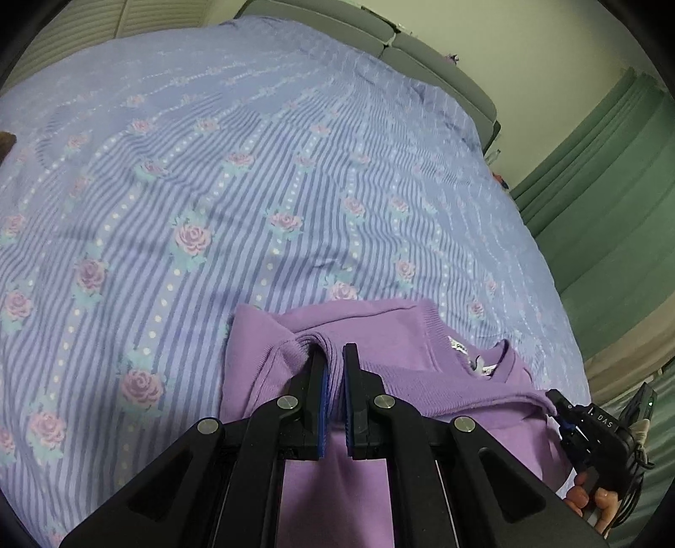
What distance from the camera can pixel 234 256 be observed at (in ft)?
0.458

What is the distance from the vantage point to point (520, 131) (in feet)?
4.495

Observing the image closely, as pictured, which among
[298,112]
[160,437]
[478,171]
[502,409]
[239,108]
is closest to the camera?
[160,437]

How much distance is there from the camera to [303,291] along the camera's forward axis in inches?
5.98

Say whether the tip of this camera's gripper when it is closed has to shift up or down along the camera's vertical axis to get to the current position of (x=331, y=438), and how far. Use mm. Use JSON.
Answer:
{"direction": "down", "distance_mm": 39}

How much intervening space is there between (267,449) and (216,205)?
0.471 ft

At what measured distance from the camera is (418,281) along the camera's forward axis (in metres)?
0.207

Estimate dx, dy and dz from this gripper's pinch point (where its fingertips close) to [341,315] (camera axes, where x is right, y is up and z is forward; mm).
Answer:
(4, 17, 23)

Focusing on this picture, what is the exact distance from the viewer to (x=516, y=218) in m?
0.673

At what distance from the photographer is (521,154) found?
152.0cm

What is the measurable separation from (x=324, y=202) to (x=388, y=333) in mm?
110

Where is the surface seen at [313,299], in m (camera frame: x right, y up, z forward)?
(-0.012, -0.008, 0.152)

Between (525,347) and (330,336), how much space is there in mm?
294

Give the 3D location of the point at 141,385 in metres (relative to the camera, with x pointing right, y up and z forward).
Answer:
(-0.088, -0.045, 0.088)

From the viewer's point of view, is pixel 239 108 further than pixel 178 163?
Yes

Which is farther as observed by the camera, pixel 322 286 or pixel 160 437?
pixel 322 286

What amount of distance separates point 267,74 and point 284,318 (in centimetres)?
42.9

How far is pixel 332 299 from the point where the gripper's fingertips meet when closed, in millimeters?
39

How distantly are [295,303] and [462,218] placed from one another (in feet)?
1.022

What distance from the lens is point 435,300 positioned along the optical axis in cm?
20.7

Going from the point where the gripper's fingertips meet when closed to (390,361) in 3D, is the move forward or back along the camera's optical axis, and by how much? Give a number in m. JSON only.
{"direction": "forward", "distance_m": 0.023}

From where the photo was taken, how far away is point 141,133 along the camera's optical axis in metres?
0.142

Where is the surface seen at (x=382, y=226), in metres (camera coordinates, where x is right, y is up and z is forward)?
(0.041, 0.051, 0.218)

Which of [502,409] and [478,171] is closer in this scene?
[502,409]

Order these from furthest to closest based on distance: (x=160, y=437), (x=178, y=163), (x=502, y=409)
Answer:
(x=502, y=409)
(x=178, y=163)
(x=160, y=437)

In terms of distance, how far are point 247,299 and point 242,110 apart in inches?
8.66

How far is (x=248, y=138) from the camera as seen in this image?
0.646 feet
